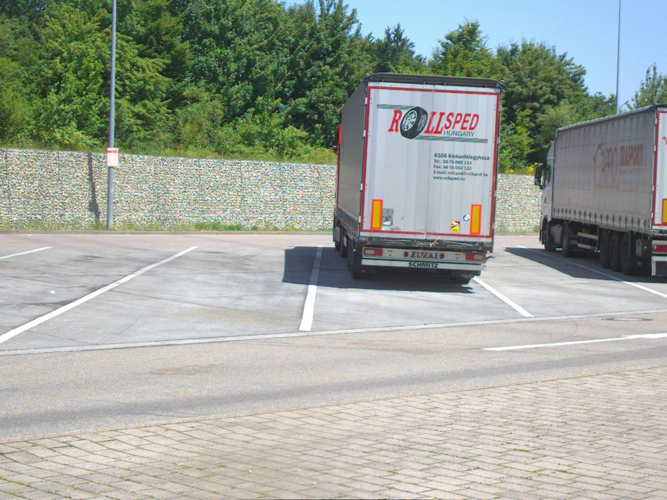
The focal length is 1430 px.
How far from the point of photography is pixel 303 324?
19.9m

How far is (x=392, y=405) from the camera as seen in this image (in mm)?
10341

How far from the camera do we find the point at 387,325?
20.1 metres

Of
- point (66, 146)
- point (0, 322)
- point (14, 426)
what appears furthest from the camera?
point (66, 146)

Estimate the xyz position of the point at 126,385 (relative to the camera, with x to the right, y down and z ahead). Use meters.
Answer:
(-1.81, 1.18, 12.51)

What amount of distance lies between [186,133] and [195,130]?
1.12 ft

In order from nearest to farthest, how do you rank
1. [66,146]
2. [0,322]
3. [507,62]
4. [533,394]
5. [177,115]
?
[533,394], [0,322], [66,146], [177,115], [507,62]

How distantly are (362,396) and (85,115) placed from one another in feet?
132

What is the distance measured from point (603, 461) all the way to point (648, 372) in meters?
4.48

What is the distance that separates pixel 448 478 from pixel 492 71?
63.0 m

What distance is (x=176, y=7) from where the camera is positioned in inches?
2200

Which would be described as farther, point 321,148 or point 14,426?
point 321,148

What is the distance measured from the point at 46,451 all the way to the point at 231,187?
44.5 meters

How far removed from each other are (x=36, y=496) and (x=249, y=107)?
50.4 meters

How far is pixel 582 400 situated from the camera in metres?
10.9

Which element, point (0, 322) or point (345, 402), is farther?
point (0, 322)

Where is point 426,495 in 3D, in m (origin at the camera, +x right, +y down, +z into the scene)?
(0.47, 1.23, 7.21)

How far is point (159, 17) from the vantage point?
183ft

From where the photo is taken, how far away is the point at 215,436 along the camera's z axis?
8822 mm

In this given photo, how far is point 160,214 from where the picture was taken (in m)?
49.9

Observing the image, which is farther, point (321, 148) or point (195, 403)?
point (321, 148)

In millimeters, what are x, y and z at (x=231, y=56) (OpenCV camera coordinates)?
(-4059, -7711, 57068)

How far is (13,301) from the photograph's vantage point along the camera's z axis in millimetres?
21246
